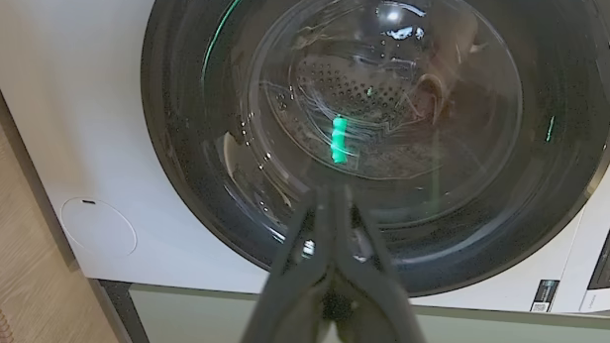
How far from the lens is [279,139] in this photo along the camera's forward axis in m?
0.555

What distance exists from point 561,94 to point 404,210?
22.4 centimetres

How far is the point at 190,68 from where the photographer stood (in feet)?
1.587

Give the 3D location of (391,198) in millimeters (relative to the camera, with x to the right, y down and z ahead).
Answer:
(104, 32, 575)

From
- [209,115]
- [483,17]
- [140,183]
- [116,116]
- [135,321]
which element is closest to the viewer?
[483,17]

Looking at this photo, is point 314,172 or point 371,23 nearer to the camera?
point 371,23

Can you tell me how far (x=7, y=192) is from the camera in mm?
655

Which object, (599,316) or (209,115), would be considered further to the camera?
(599,316)

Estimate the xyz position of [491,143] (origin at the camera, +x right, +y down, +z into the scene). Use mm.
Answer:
(198, -30, 499)

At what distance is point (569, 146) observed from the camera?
45.3 centimetres

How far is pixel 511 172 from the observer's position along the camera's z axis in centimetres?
50.2

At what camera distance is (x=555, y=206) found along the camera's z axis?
1.633 feet

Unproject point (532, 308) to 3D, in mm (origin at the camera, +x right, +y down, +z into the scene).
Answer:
(308, 186, 645)

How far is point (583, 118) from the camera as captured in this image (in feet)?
1.409

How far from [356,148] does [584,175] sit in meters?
0.238

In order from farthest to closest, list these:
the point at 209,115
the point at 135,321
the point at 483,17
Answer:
the point at 135,321 → the point at 209,115 → the point at 483,17

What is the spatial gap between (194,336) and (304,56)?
1.846 feet

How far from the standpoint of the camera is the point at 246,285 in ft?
2.350

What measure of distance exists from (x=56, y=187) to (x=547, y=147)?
606mm

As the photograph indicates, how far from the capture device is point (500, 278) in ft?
2.012

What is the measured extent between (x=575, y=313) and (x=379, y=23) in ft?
1.589

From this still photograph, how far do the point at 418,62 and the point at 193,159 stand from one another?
10.34 inches

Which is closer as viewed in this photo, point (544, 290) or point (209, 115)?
point (209, 115)
